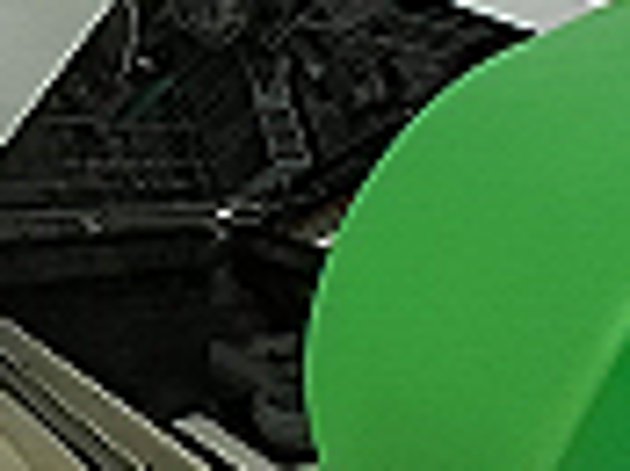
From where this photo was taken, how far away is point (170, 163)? about 39.6 in
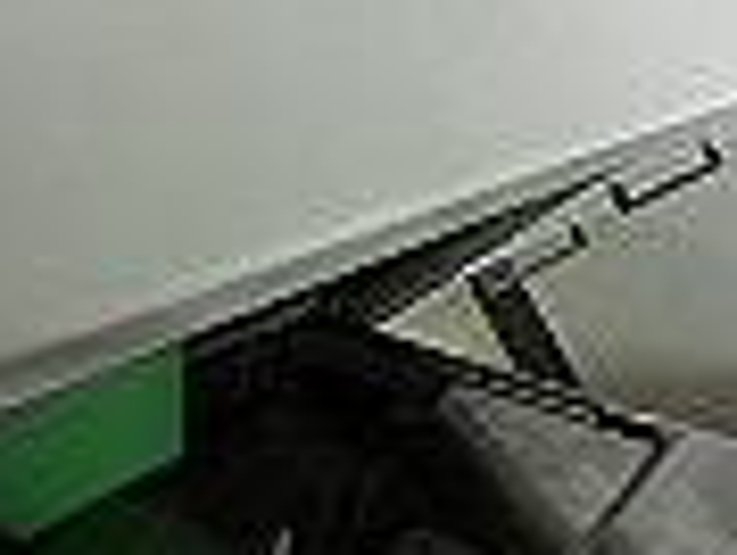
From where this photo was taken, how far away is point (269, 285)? about 6.4 in
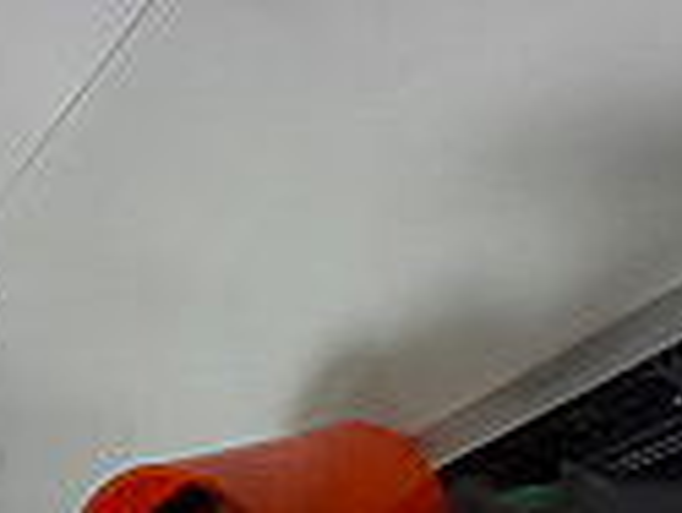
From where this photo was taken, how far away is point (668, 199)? about 5.6 in
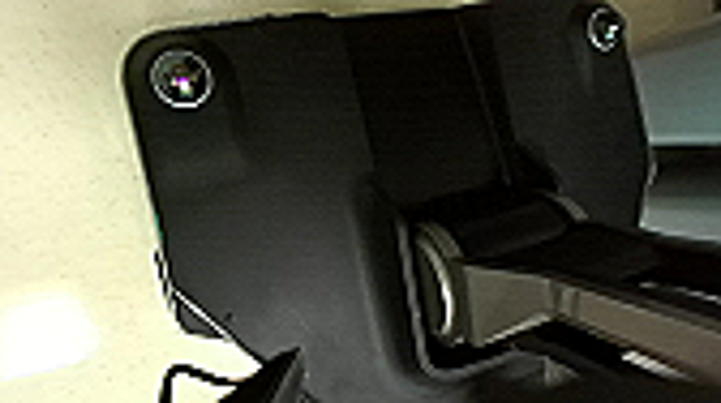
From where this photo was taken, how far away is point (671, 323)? about 7.9 in
